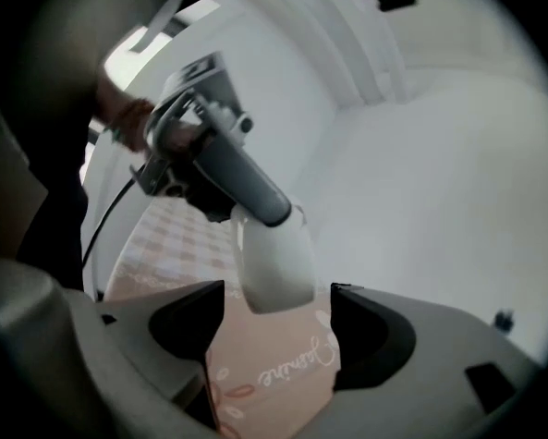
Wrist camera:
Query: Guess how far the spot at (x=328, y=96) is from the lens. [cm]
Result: 76.4
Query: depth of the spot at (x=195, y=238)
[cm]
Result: 34.2
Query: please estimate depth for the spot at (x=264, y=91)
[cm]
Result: 59.8
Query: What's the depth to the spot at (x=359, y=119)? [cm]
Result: 67.2
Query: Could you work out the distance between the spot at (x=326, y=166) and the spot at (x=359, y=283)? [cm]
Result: 62.6
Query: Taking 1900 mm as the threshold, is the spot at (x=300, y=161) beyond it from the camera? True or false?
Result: False
